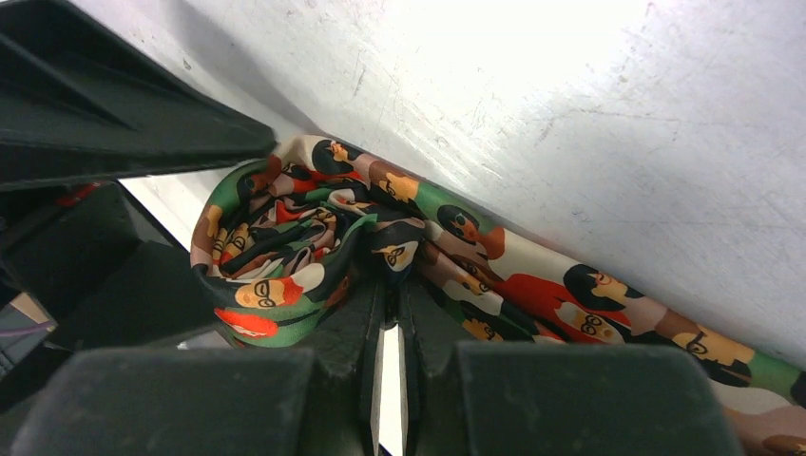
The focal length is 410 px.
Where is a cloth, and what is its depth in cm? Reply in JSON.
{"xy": [317, 208], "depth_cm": 13.1}
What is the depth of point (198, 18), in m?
0.144
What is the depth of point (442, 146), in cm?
11.0
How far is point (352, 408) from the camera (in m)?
0.060
